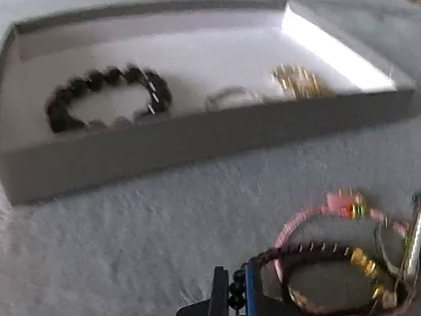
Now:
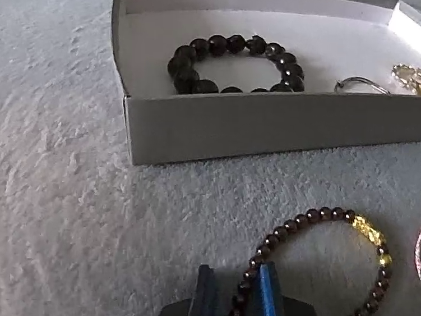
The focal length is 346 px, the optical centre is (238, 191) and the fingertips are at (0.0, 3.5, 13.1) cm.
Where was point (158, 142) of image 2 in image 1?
[25, 185]
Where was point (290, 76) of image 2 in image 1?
[157, 101]
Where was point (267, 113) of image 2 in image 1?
[125, 143]
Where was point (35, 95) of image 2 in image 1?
out of view
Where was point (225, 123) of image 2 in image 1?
[85, 159]
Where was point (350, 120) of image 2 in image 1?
[212, 136]
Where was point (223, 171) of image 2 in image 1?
[85, 201]
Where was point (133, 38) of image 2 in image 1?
[20, 84]
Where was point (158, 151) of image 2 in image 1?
[27, 193]
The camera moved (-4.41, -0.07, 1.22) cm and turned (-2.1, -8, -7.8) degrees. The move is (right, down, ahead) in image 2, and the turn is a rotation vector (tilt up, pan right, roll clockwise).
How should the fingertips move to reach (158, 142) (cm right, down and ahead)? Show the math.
Match in image 1: (25, 185)
Lens distortion: too large to triangulate
Depth by eye ≈ 13.7 cm
Right of the camera = (x - centre x) × depth / focal length = (158 - 238) × 13.7 / 346 = -3.2 cm
Down from the camera = (y - centre y) × depth / focal length = (142 - 191) × 13.7 / 346 = -1.9 cm
Offset = (right, down, depth) - fingertips = (-3.2, -1.9, 13.7) - (0.0, 3.5, 13.1) = (-3.2, -5.4, 0.6) cm
Between the fingers? no
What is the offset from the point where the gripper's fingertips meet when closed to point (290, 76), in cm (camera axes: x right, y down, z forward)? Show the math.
Match in image 1: (157, 101)
Lens distortion: too large to triangulate
Depth by eye ≈ 19.6 cm
Right of the camera ≈ 3.1 cm
Down from the camera ≈ -6.9 cm
Offset = (right, down, depth) - fingertips = (3.1, -6.9, 19.6) - (0.0, 3.5, 13.1) = (3.1, -10.4, 6.5) cm
Between the fingers? no
